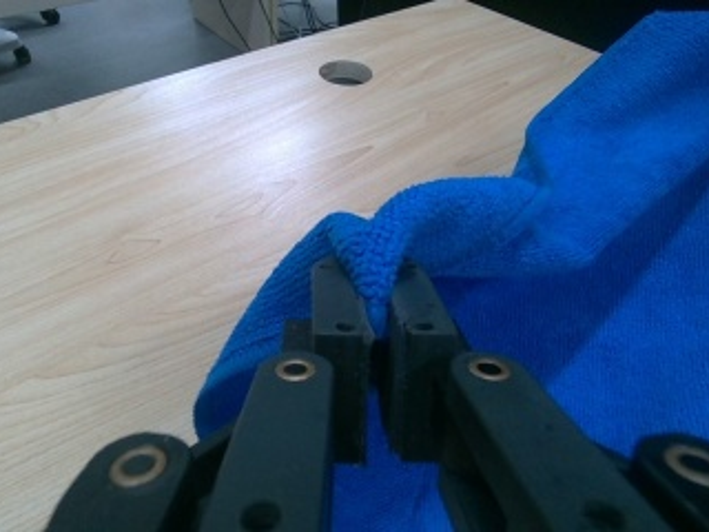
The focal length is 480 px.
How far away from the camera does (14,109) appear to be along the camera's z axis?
4.414 feet

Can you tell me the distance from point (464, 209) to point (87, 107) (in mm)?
353

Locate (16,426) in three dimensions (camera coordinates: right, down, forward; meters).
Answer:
(-0.146, 0.070, 0.195)

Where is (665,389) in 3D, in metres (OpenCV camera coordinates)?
(0.114, 0.045, 0.185)

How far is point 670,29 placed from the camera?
22.2cm

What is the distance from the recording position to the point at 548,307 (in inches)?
7.42

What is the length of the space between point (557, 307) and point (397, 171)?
0.182 meters

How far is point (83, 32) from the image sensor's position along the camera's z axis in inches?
67.97

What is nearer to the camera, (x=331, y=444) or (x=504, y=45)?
(x=331, y=444)

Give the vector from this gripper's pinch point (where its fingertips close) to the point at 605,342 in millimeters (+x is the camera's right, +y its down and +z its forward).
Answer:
(97, 22, 80)

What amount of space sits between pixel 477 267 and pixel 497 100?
1.030ft

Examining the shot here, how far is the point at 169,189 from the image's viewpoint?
309mm

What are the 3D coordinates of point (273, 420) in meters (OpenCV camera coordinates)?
(-0.010, 0.020, 0.060)

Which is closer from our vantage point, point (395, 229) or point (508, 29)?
point (395, 229)

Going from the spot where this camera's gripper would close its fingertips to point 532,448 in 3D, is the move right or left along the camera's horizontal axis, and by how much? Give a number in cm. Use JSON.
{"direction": "right", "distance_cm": 2.0}

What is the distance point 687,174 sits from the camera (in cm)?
20.9

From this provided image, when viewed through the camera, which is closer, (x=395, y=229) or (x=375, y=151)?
(x=395, y=229)

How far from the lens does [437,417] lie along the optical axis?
79 millimetres

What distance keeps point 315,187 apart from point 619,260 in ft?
0.614

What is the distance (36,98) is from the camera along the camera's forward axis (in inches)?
55.00

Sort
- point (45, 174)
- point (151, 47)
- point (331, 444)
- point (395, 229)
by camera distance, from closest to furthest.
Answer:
point (331, 444) → point (395, 229) → point (45, 174) → point (151, 47)

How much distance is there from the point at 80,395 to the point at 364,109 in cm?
29.8

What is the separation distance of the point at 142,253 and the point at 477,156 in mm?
246

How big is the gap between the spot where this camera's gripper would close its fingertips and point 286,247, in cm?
17.6

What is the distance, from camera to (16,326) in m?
0.228

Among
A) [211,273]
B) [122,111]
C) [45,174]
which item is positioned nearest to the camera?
[211,273]

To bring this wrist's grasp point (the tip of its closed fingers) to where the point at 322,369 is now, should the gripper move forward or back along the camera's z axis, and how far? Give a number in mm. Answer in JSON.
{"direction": "back", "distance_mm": 42}
